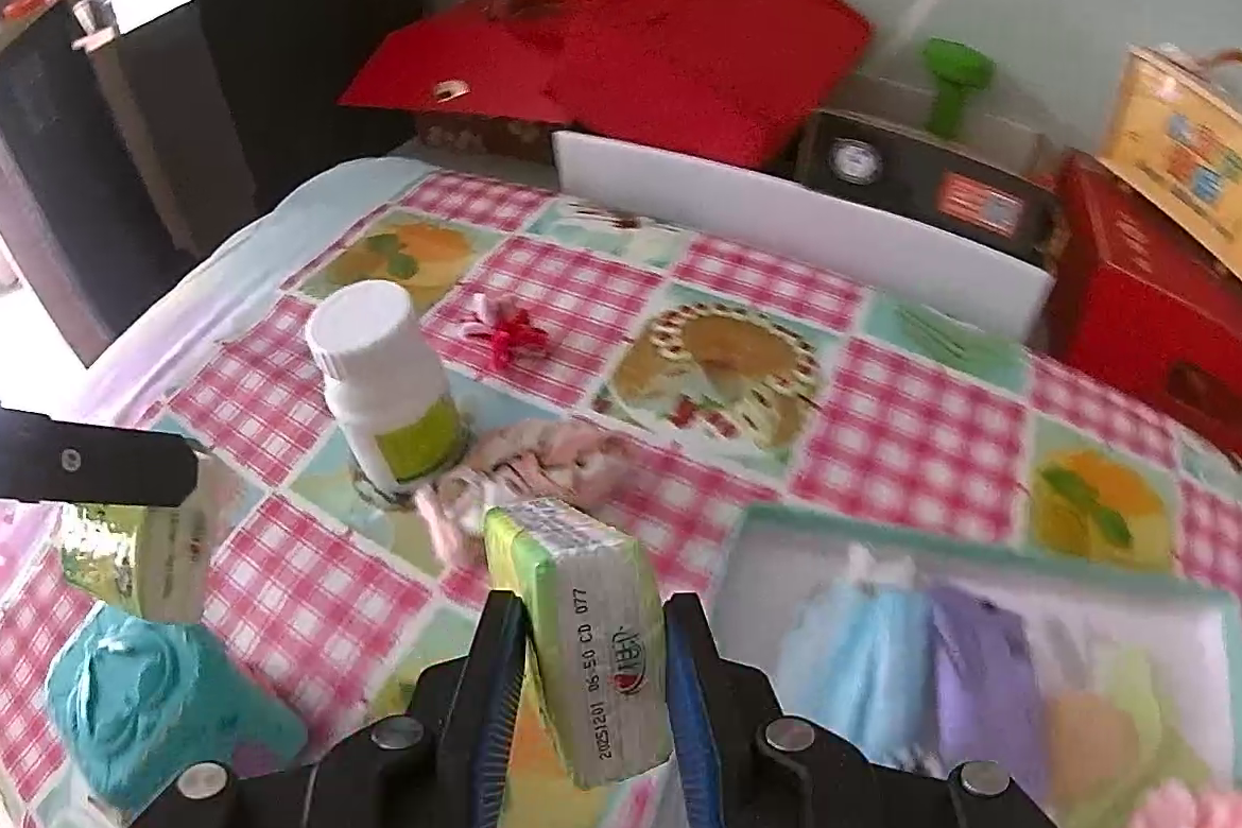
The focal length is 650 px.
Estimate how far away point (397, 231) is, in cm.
47.9
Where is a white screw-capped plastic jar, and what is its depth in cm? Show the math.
Location: (387, 382)
Endpoints: (330, 409), (438, 358)
Size in pixels = sqrt((438 - 330)^2 + (409 - 358)^2) = 119 px
Actual size ≈ 5.5 cm
Depth = focal length * actual size / size in pixels = 650 * 5.5 / 119 = 30.0 cm
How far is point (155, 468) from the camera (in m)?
0.135
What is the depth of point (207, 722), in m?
0.182
